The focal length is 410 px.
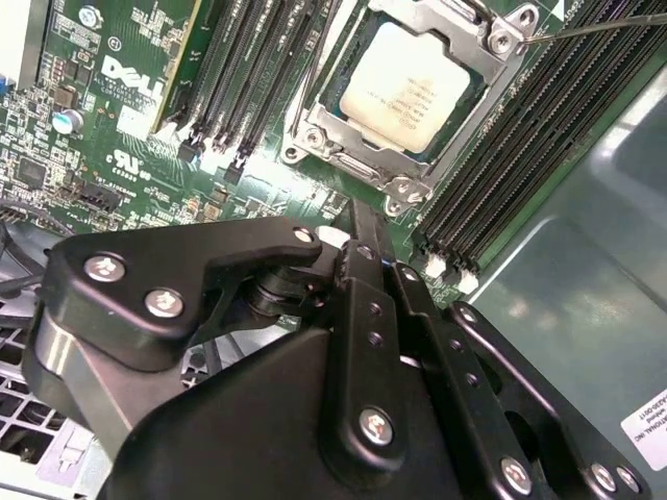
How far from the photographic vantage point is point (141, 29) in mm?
163

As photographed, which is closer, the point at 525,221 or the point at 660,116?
the point at 660,116

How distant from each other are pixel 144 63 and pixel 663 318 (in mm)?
213

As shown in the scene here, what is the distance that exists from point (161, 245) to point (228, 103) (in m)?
0.112

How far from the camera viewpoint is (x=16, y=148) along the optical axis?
7.32 inches

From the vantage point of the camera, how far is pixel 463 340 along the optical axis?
99mm

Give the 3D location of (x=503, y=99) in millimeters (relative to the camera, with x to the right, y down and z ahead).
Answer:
(75, -64, 178)

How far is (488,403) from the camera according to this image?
0.081m

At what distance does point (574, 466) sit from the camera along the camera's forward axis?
0.081 meters

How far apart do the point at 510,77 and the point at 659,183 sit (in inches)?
2.79

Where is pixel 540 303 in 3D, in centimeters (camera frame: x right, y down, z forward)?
(9.2, 2.5, 18.2)

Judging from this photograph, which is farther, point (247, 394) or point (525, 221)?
point (525, 221)

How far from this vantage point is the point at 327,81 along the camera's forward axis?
0.171 metres

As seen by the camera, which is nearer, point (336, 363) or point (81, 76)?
point (336, 363)

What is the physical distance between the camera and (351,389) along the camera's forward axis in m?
0.067

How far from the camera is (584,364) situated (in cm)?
15.1

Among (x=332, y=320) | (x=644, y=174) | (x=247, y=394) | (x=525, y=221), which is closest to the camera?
(x=247, y=394)

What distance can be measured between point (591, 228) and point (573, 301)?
0.109ft

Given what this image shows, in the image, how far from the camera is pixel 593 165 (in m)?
0.188

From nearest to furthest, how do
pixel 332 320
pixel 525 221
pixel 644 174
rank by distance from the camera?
pixel 332 320
pixel 644 174
pixel 525 221

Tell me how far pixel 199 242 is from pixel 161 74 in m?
0.118

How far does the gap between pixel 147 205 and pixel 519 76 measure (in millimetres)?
180

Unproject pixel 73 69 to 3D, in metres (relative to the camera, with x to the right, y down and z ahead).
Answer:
(-0.106, -0.074, 0.168)
